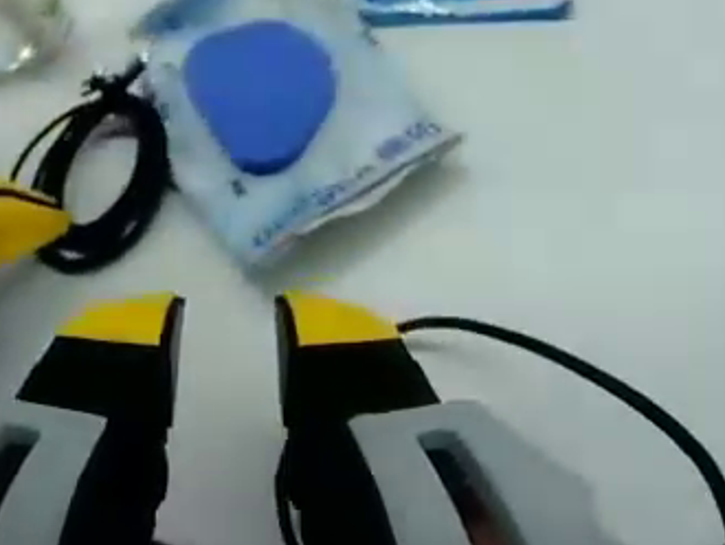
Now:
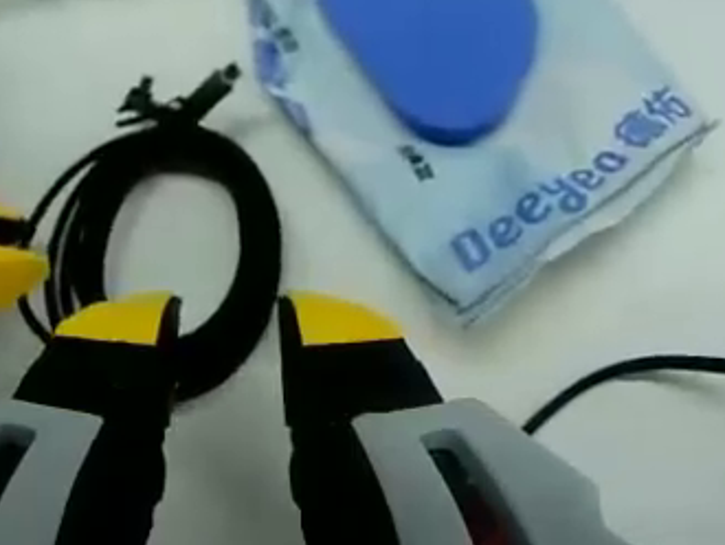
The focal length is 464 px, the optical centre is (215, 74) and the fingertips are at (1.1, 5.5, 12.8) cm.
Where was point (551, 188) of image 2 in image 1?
[321, 192]
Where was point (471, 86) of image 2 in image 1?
[278, 134]
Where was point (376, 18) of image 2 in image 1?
[220, 93]
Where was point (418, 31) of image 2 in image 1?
[246, 100]
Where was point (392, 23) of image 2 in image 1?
[230, 96]
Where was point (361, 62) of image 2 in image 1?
[210, 125]
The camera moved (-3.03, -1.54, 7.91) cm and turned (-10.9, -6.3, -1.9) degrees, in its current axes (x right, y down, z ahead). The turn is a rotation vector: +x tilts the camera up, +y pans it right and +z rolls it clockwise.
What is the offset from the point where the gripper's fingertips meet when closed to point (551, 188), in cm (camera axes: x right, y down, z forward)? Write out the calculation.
In image 1: (321, 192)
Lens distortion: too large to triangulate
Estimated depth ≈ 9.8 cm
Right of the camera ≈ 9.0 cm
Down from the camera ≈ 3.0 cm
From the fingertips = (right, down, depth) - fingertips = (9.0, 3.0, 9.8) - (1.1, 5.5, 12.8) = (7.9, -2.5, -3.0) cm
If I closed now, would that point be between the fingertips? no
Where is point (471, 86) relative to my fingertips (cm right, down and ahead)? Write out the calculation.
In image 1: (278, 134)
Lens distortion: too large to triangulate
Estimated depth ≈ 13.4 cm
Right of the camera ≈ 8.2 cm
Down from the camera ≈ 0.4 cm
From the fingertips = (right, down, depth) - fingertips = (8.2, 0.4, 13.4) - (1.1, 5.5, 12.8) = (7.1, -5.1, 0.6) cm
If I closed now, would that point be between the fingertips? no
